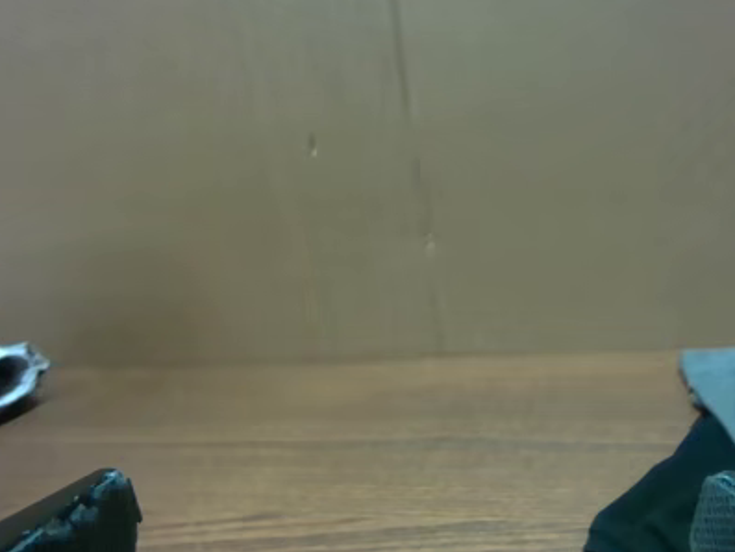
Tell me the distance from the viewpoint to the point at 202,250. (in m)
Answer:
Measured from the camera, the point at 202,250 is 0.678 m away.
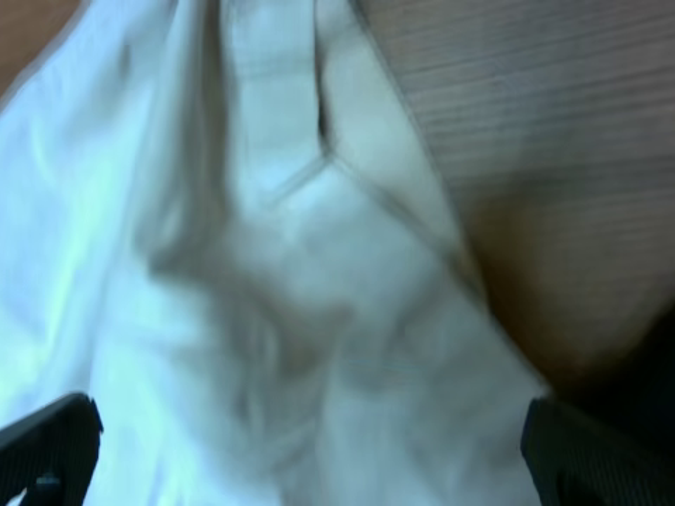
Tell me the distance from the viewpoint to the point at 207,457. (in m)
Answer:
Measured from the camera, the point at 207,457 is 0.188 m away.
